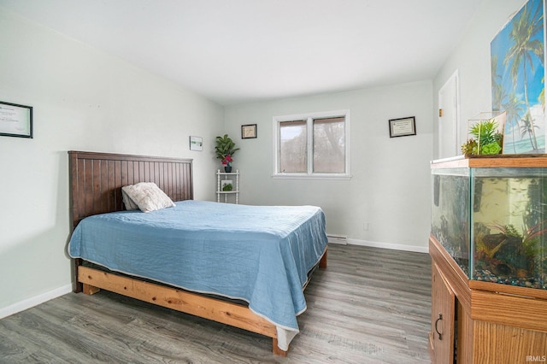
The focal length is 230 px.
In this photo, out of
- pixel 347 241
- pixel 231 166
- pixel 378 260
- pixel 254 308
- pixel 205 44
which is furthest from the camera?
pixel 231 166

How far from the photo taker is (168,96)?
3518 mm

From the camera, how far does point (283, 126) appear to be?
4.45 meters

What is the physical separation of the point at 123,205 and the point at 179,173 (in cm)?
99

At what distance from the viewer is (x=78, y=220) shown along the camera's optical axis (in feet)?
7.71

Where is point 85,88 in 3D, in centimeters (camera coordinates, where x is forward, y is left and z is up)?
(251, 205, 102)

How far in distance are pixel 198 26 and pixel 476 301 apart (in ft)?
8.83

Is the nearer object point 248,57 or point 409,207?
point 248,57

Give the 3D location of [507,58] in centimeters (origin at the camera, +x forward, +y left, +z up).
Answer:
(147, -149, 79)

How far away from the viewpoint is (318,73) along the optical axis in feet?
10.5

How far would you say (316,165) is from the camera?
4.23 m

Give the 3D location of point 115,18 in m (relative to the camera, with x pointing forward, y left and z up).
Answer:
(2.06, 1.41, 1.46)

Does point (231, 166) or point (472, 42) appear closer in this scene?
point (472, 42)

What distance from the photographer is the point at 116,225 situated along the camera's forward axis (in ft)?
6.87

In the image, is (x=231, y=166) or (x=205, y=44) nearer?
(x=205, y=44)

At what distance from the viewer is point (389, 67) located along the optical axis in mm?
3029

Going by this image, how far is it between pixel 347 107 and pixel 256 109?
1710mm

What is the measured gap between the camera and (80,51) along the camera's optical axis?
245 cm

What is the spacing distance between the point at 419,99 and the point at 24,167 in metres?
4.77

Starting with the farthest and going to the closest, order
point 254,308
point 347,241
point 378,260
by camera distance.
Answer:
1. point 347,241
2. point 378,260
3. point 254,308

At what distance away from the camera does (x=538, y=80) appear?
1.18 meters

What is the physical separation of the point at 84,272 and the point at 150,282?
91cm

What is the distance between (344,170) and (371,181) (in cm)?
49
